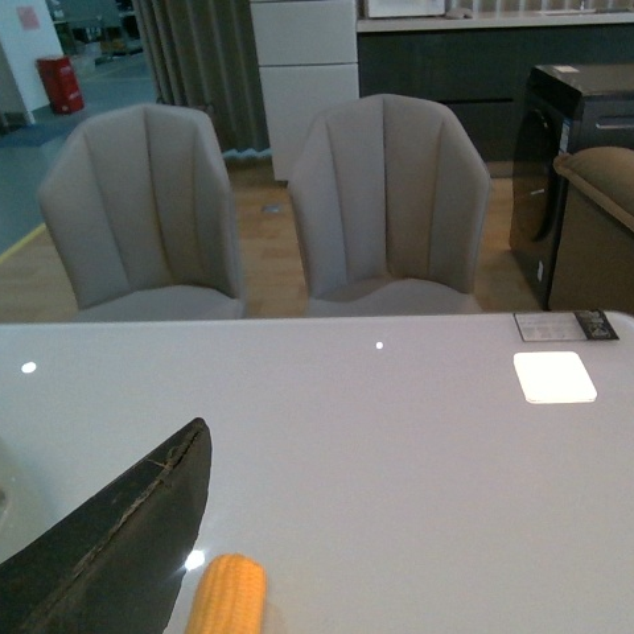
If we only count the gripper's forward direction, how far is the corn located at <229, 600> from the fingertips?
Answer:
5.8in or so.
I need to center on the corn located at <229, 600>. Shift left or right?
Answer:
That's left.
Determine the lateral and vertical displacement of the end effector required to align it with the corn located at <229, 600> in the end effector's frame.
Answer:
You'd move 4.7in left and 11.4in down.
